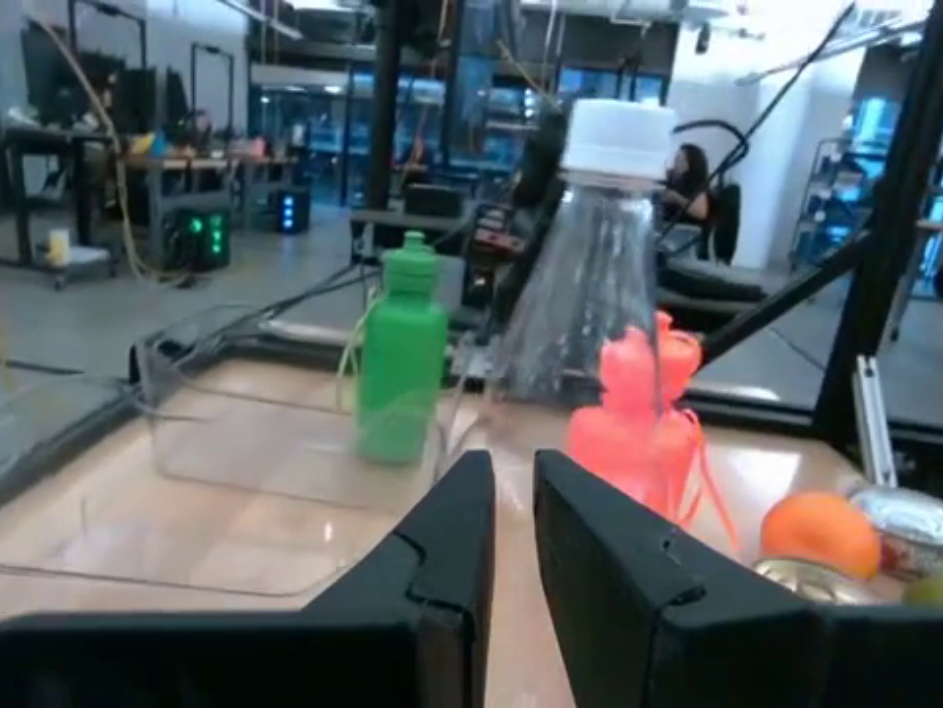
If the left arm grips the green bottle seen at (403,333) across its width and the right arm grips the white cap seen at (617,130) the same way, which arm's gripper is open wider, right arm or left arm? Left arm.
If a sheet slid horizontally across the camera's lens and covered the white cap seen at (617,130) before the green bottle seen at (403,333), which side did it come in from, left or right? Right.
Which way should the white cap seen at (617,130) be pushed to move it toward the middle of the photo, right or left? Left.
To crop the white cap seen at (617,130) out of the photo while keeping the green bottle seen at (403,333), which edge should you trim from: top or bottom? Top.
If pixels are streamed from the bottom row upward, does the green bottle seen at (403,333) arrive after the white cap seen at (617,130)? No.
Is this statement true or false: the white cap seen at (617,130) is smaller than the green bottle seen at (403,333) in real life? True.
